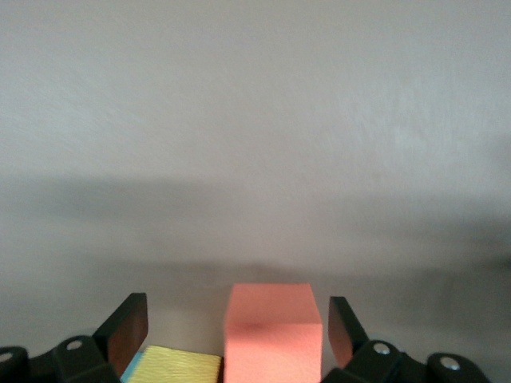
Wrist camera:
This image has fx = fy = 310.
Question: Please report the left/right offset of the pink block from the gripper. Round it.
Answer: 2 cm right.

Question: How far does the hand need to go straight ahead to be even with the pink block? Round it.
Answer: 1 cm.

